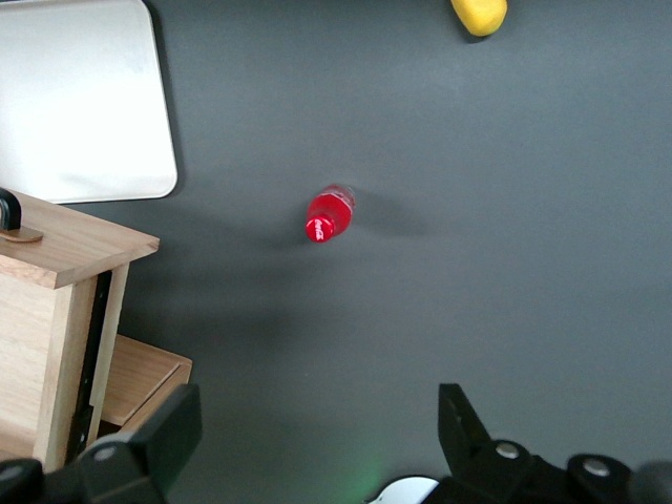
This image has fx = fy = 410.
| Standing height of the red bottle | 0.189 m |
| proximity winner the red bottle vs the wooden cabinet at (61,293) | the wooden cabinet |
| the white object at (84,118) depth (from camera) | 0.574 m |
